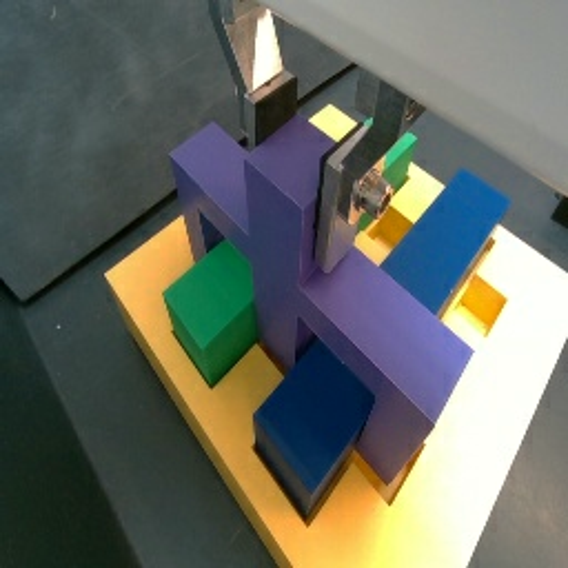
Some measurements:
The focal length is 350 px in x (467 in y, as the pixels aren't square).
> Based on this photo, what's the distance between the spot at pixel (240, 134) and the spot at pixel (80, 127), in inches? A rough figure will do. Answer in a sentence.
The distance separating the spot at pixel (240, 134) and the spot at pixel (80, 127) is roughly 6 in.
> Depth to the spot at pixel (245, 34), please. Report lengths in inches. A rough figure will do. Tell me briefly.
The spot at pixel (245, 34) sits 5 in from the camera.
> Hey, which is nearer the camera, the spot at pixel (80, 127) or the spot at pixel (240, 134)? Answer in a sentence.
Out of the spot at pixel (80, 127) and the spot at pixel (240, 134), closest to the camera is the spot at pixel (80, 127).
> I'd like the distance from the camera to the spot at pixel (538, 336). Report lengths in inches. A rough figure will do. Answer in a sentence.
From the viewpoint of this photo, the spot at pixel (538, 336) is 8 in away.
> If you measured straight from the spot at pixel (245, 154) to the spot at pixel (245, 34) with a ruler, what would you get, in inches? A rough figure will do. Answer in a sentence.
The spot at pixel (245, 154) and the spot at pixel (245, 34) sit about 3 in from each other.
